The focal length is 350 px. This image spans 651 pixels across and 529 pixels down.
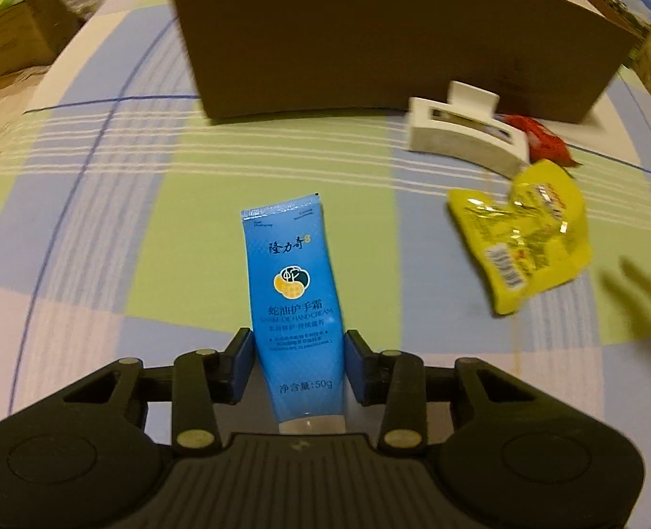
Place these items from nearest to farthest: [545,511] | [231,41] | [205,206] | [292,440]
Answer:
[545,511]
[292,440]
[231,41]
[205,206]

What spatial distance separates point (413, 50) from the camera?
18.9cm

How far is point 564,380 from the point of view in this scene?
17.3 cm

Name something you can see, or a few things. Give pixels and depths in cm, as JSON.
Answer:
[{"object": "brown cardboard box", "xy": [385, 41], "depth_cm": 18.2}, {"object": "red packet", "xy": [542, 140], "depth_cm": 21.9}, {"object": "blue hand-cream tube", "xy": [293, 302], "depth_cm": 16.1}, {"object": "counter", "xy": [129, 188], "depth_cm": 20.6}, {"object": "crumpled yellow sachet", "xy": [528, 245], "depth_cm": 18.9}]

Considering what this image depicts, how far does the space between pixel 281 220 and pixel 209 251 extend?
46mm

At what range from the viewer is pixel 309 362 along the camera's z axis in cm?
15.0

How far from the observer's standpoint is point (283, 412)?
14.2cm

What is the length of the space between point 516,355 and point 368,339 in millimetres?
89

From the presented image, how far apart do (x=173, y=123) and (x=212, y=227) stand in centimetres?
9.9

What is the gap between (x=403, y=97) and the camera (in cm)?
22.9

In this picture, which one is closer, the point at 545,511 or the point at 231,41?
the point at 545,511

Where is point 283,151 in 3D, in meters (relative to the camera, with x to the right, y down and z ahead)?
(-0.027, -0.075, 0.224)

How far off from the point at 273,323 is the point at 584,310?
0.203 metres

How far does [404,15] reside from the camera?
0.535 ft

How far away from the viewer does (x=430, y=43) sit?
7.24 inches

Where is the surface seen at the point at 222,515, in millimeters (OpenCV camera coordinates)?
(-15, 38, 42)

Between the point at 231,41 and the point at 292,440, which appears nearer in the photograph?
the point at 292,440

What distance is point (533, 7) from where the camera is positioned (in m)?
0.150
